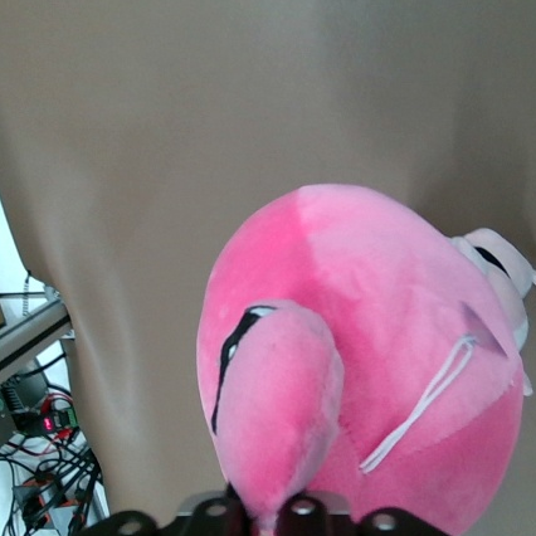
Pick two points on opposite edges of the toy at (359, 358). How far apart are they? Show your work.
Actual span ≈ 12.9 cm
Edge pixels: (197, 354), (522, 363)
Span in pixels = √((522 − 197)² + (363 − 354)²) = 325 px
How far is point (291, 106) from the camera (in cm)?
52.8
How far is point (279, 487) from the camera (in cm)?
12.3
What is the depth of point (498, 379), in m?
0.187
